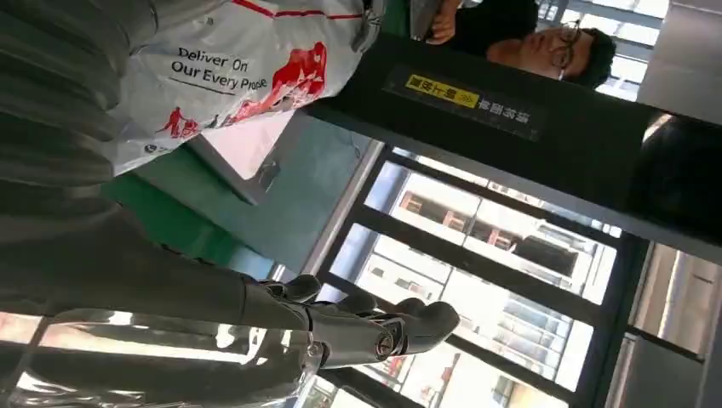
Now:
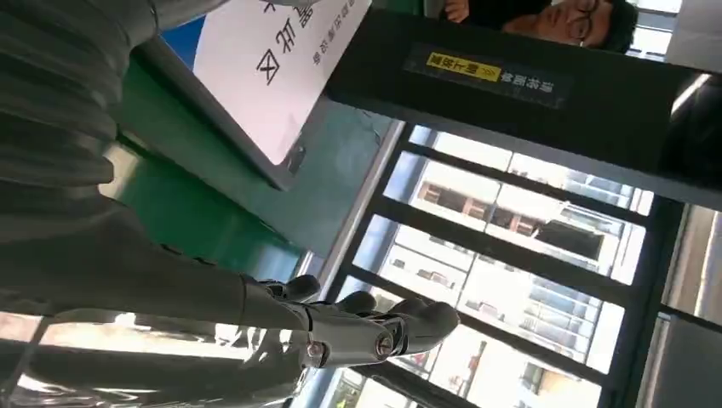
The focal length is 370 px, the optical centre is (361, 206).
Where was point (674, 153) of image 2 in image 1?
[641, 192]
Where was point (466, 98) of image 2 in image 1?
[443, 123]
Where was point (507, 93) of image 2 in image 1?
[484, 121]
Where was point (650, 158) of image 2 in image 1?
[618, 196]
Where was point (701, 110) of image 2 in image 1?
[666, 153]
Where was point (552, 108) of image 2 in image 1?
[527, 139]
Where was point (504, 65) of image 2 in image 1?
[482, 93]
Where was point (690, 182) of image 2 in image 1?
[654, 222]
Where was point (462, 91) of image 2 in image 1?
[440, 116]
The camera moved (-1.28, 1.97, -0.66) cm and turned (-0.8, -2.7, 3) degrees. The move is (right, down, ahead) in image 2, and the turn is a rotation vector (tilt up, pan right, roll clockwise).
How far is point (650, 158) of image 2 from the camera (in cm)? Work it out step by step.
In image 1: (618, 196)
Lens distortion: small
Without the rotation = (618, 196) rotated by (0.8, 2.7, -3) degrees = (644, 176)
Parallax in y = 176 - 158 = 18 px
Pixels from centre = 176 - 206 = -30 px
Depth = (focal length * move down - pixels from centre * move ahead) / parallax = (370 * 1.97 - (-30) * (-0.66)) / 18 = (728.9 - 19.8) / 18 = 709.1 / 18 = 39.4 cm
